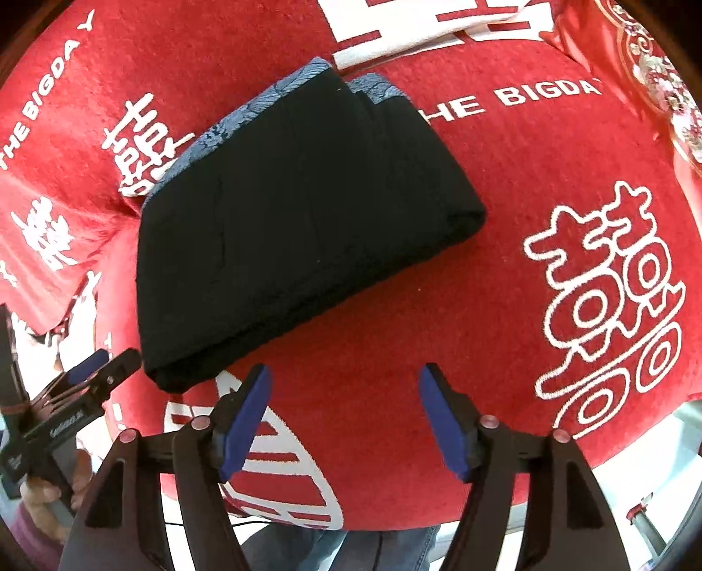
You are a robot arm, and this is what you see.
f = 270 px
As seen in the photo, which lies farther from the camera: the spot at <361, 125> or the spot at <117, 288>? The spot at <117, 288>.
depth from camera for the spot at <540, 438>
[centimeters] No need to be exact. Don't use digits. Six centimetres.
What's the camera's distance to the spot at <168, 236>? [centimeters] No need to be exact. Don't use digits. Nineteen centimetres.
Depth estimate for the spot at <127, 395>, please. [centimeters] No need to be exact. Don't use digits. Twenty-nine centimetres.
